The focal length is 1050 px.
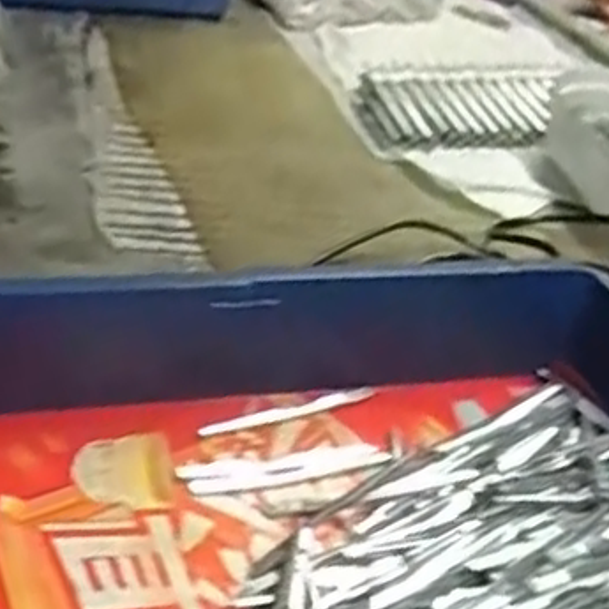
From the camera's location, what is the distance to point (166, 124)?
93.5cm

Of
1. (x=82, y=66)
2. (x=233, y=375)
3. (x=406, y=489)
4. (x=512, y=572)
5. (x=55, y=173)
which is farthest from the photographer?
(x=82, y=66)

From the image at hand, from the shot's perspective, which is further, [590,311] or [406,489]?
[590,311]

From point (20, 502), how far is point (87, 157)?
386 mm

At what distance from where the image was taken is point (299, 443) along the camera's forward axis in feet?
1.77

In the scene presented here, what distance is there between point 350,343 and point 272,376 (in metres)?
0.05

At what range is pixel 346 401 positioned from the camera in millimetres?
575

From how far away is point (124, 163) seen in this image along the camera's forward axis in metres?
0.83

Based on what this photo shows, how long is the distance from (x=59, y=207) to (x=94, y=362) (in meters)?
0.24

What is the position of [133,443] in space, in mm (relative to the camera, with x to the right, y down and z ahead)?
(-85, 69, 523)

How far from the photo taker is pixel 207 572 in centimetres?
45.9

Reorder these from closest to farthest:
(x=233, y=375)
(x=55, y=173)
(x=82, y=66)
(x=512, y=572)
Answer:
(x=512, y=572) → (x=233, y=375) → (x=55, y=173) → (x=82, y=66)

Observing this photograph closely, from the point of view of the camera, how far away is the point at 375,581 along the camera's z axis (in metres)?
0.45

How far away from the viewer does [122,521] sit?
479 millimetres

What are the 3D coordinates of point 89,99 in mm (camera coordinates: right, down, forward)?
(-186, -177, 910)

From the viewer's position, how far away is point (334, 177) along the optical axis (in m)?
0.87

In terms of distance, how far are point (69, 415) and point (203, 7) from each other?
805 mm

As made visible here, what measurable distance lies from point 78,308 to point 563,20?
0.96 metres

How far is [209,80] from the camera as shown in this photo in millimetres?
1057

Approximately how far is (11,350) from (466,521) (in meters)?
0.23

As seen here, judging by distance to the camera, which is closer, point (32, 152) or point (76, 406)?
point (76, 406)

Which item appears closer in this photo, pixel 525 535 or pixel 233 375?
pixel 525 535

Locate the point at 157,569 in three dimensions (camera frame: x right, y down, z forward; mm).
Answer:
(-64, 115, 458)
